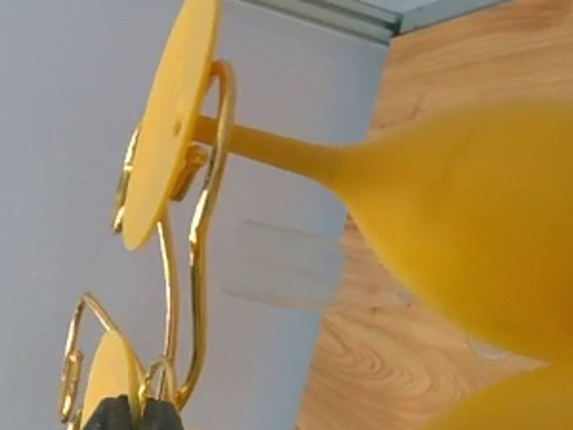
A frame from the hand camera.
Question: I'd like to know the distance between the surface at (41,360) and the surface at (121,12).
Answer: 38.4 cm

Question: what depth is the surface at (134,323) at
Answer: 90.3 cm

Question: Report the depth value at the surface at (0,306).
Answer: 85.1 cm

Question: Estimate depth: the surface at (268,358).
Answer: 94.9 cm

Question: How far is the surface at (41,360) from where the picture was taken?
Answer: 86.9 cm

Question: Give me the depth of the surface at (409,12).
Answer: 93.5 cm

